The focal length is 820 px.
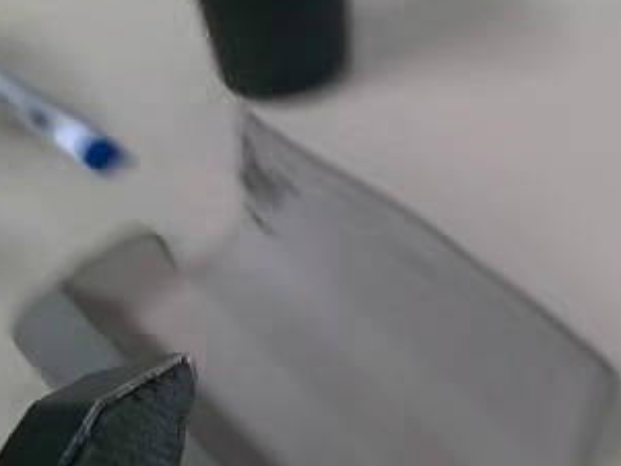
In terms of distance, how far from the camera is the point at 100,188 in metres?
0.351

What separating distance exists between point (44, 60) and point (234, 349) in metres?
0.228

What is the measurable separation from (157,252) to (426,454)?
13.5 cm

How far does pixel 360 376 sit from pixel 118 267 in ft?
0.353

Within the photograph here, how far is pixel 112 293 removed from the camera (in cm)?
30.4

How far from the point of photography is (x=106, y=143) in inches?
14.24

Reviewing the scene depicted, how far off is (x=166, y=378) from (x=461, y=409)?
159 millimetres

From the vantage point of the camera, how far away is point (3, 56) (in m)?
0.442

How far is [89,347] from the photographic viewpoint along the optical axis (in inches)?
9.92

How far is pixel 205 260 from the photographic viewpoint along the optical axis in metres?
0.309

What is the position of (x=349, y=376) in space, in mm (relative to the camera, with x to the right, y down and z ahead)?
(12, 46, 258)

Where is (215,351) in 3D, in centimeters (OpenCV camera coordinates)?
(-3.1, 4.0, 27.6)

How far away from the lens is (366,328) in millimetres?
268

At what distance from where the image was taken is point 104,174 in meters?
0.358

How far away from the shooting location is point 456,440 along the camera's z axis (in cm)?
23.4

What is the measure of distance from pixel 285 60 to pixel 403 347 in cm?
15.0

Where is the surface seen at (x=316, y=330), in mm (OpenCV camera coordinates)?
(2, 33, 274)

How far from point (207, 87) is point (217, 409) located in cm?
18.6
